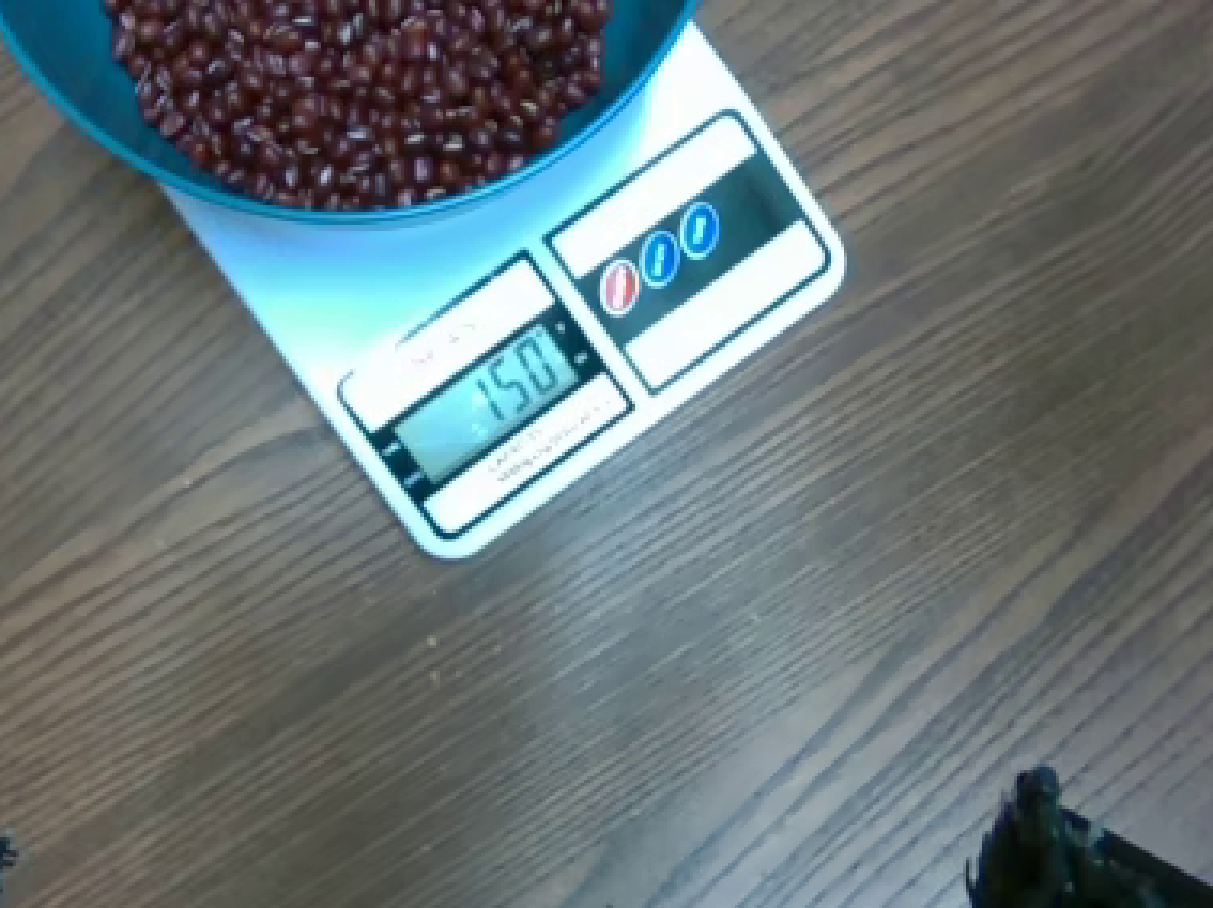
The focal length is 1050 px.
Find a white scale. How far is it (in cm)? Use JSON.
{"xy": [502, 332], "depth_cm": 30.0}
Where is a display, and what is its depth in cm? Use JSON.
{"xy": [486, 405], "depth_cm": 30.2}
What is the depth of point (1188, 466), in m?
0.322
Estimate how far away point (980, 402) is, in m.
0.322
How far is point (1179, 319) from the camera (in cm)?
32.4
